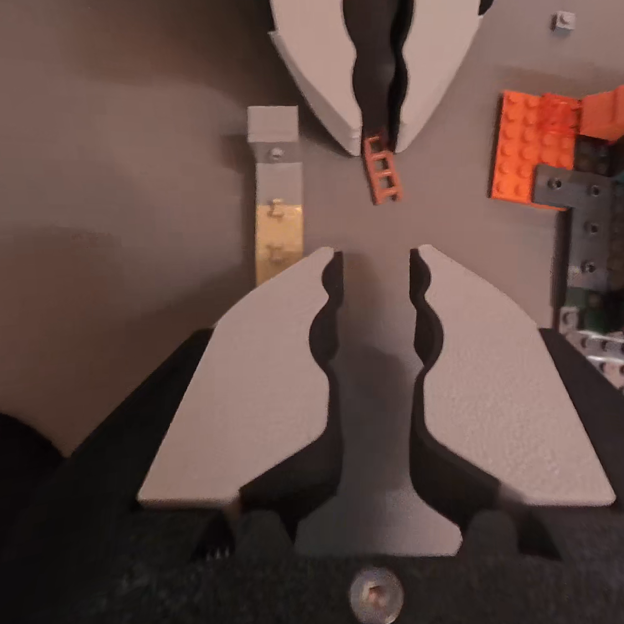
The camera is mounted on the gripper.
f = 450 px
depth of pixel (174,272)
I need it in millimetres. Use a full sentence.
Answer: Pixel (174,272) sits 178 mm from the camera.
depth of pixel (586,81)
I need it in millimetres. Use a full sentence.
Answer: Pixel (586,81) sits 175 mm from the camera.
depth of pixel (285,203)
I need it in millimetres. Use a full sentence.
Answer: Pixel (285,203) sits 161 mm from the camera.
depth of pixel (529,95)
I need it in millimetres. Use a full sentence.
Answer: Pixel (529,95) sits 172 mm from the camera.
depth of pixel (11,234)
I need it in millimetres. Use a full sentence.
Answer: Pixel (11,234) sits 183 mm from the camera.
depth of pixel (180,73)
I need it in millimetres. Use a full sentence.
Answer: Pixel (180,73) sits 187 mm from the camera.
